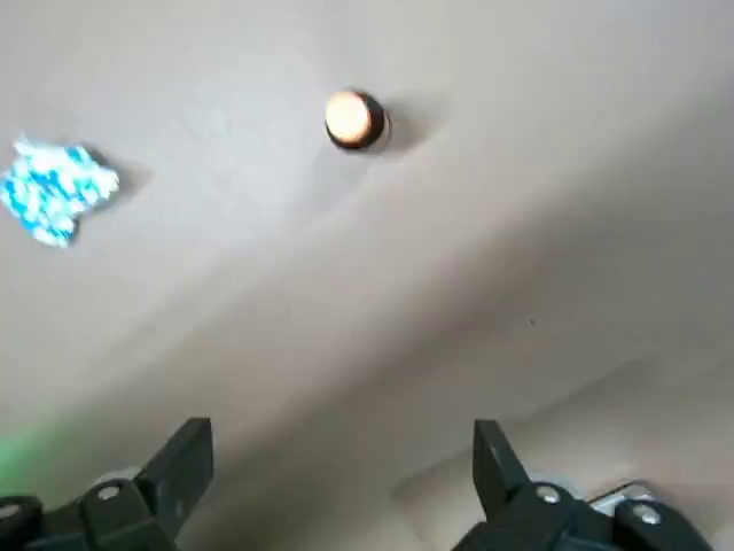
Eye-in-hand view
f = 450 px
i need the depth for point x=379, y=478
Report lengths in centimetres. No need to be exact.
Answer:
48
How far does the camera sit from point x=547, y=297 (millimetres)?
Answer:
409
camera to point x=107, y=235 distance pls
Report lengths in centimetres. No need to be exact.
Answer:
45
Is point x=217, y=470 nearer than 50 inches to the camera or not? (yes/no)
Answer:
yes
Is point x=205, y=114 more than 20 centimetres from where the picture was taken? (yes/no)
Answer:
yes
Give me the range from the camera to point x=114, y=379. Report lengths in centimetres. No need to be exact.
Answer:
49
